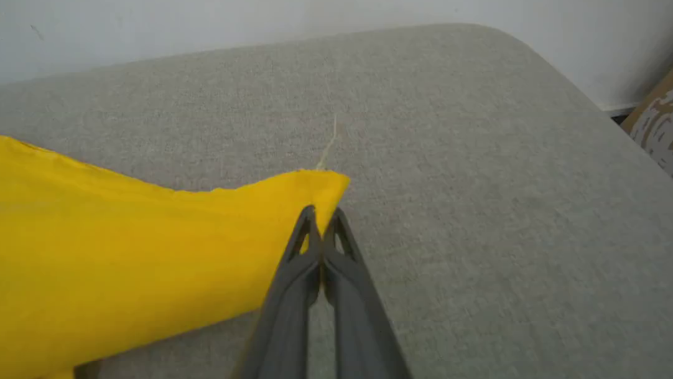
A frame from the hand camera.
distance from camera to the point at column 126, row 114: 221 millimetres.
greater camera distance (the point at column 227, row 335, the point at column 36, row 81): The point at column 36, row 81.
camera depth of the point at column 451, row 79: 262 millimetres.
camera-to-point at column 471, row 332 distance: 143 millimetres.
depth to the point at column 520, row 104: 245 millimetres.
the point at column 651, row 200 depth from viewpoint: 197 millimetres.
